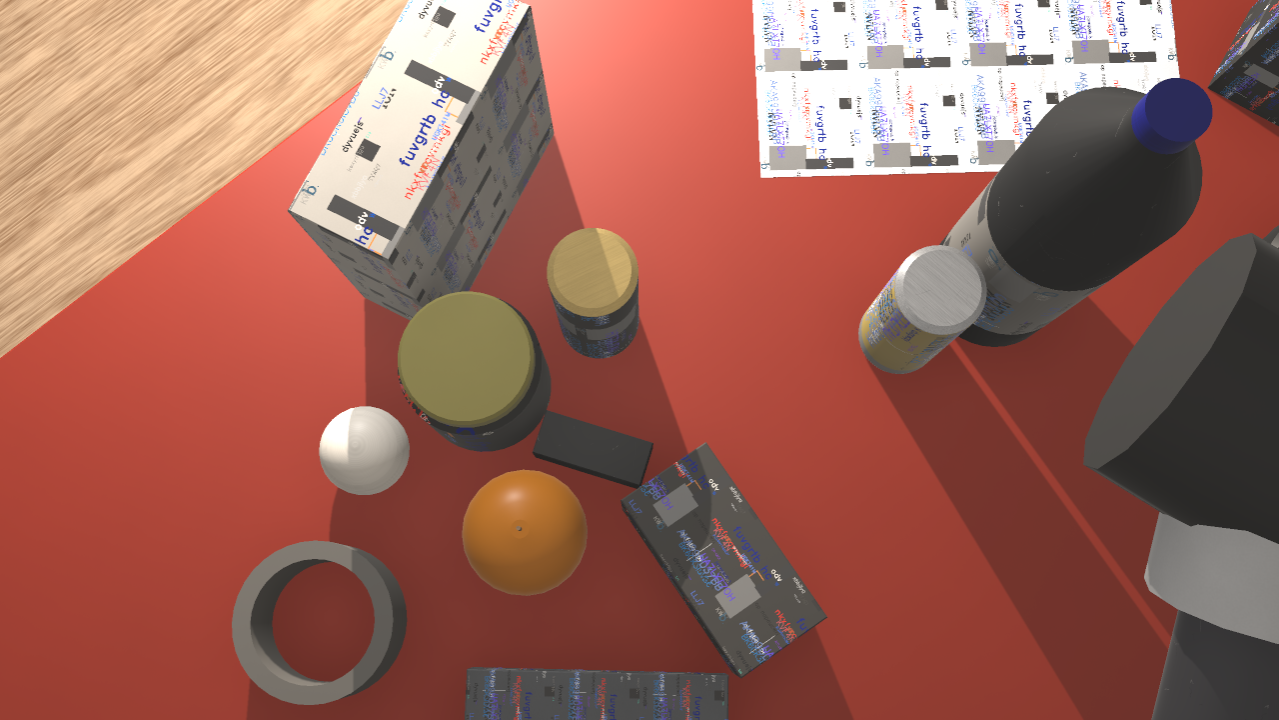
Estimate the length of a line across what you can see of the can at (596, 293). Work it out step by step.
True span ≈ 5.0 cm
Opposite edges: (551, 293), (638, 293)
Span in pixels = 638 - 551 = 87 px
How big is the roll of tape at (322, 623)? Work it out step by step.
True span ≈ 10.5 cm
Opposite edges: (232, 623), (406, 623)
Span in pixels = 406 - 232 = 174 px
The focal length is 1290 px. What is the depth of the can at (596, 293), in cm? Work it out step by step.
Depth = focal length · true span / span in pixels = 1290 · 5.0 / 87 = 74.1 cm
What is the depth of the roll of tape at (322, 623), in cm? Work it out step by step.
Depth = focal length · true span / span in pixels = 1290 · 10.5 / 174 = 77.8 cm
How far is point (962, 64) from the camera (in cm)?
90.7
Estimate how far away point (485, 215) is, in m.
0.823
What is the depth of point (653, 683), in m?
0.798
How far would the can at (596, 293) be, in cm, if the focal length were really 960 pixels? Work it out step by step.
Depth = focal length · true span / span in pixels = 960 · 5.0 / 87 = 55.2 cm
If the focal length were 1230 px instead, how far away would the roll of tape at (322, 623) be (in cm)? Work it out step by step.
Depth = focal length · true span / span in pixels = 1230 · 10.5 / 174 = 74.2 cm
